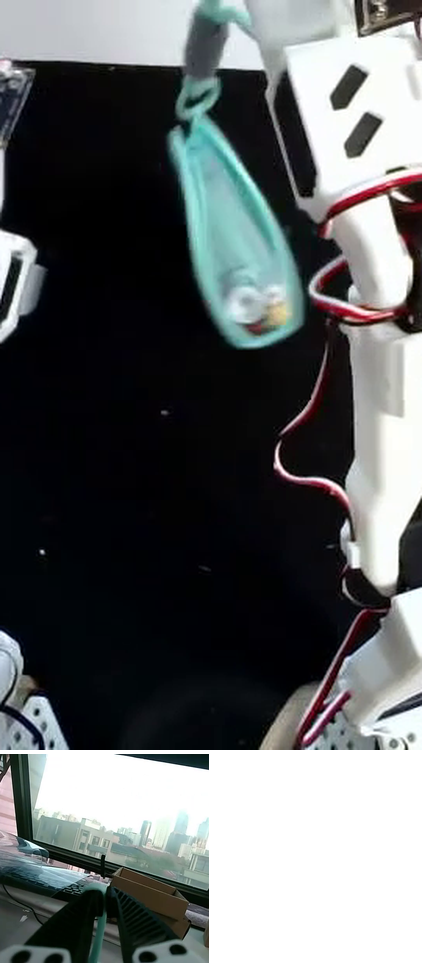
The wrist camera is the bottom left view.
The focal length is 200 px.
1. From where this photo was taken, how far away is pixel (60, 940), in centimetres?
8.6 centimetres
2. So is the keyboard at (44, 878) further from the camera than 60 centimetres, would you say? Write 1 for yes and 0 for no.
0
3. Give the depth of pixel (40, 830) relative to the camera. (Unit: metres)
0.730 metres
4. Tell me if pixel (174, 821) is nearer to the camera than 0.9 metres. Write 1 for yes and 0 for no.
1
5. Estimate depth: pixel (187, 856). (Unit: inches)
23.9 inches
